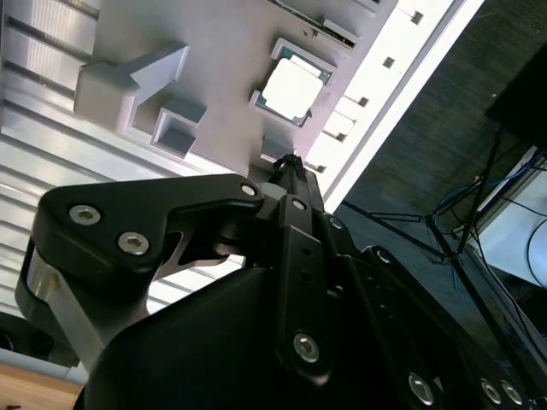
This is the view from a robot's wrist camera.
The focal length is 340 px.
(1) For this image, determine the depth of point (444,222).
Solution: Roughly 132.2 centimeters.
(2) Locate the cpu and estimate the distance from the camera (centimetres). (Use "none" if it's out of view.)
Solution: (292,88), 29.3 centimeters
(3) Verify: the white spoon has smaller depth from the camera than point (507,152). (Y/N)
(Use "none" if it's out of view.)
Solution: none
(4) Can you estimate how far point (84,337) is from point (121,261)?
Solution: Close to 1.7 centimeters.
